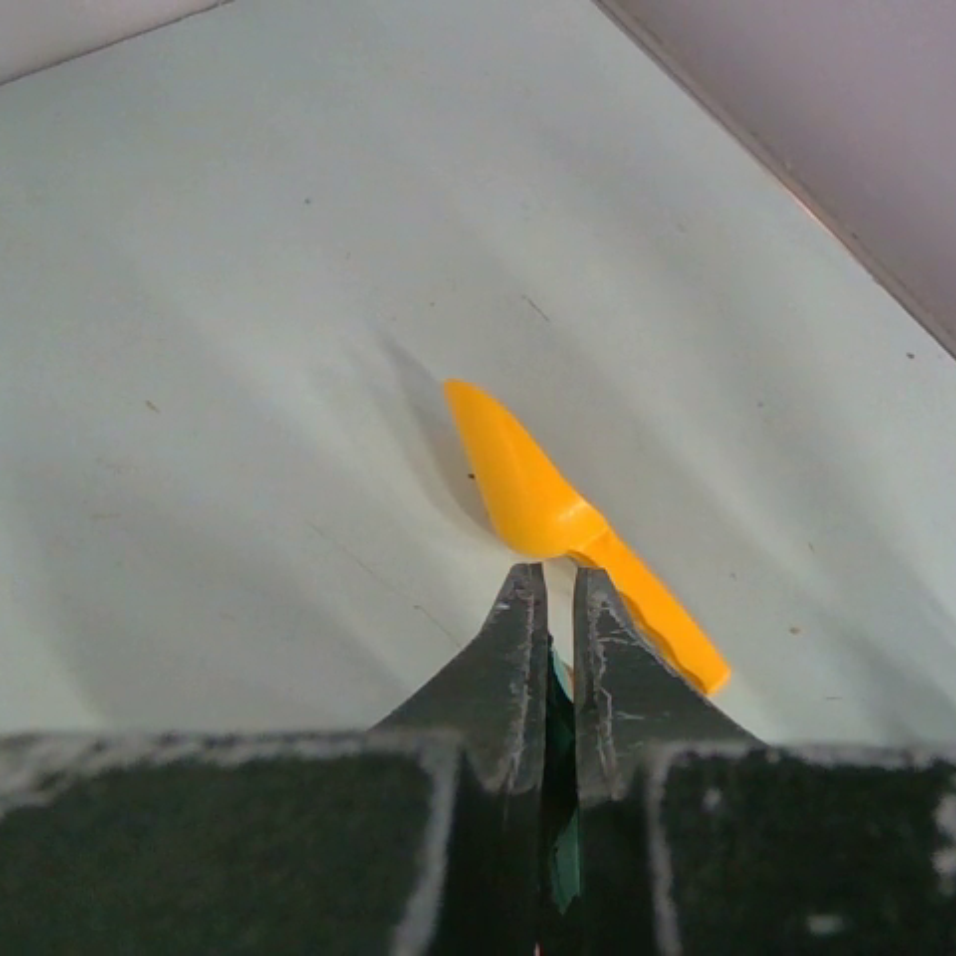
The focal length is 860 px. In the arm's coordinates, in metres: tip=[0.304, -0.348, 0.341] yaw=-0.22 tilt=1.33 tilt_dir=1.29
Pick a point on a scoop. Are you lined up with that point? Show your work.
Scoop: pixel (550, 526)
Going straight down, the gripper lands at: (408, 785)
Offset right in the image ≈ 0.061 m
Offset up in the image ≈ 0.130 m
Image right, in the arm's axes = (cos(yaw), sin(yaw)) = (cos(-0.22), sin(-0.22)) = (0.976, -0.218)
Image up, in the arm's axes = (-sin(yaw), cos(yaw)) = (0.218, 0.976)
Move = offset right * image right + offset up * image up = 0.061 * (0.976, -0.218) + 0.130 * (0.218, 0.976) = (0.088, 0.114) m
Goal = tip + move = (0.304, -0.348) + (0.088, 0.114) = (0.392, -0.234) m
Distance to move = sqrt(0.088^2 + 0.114^2) = 0.144 m
Lined up (within 0.02 m)? 0.144 >= 0.02, so no
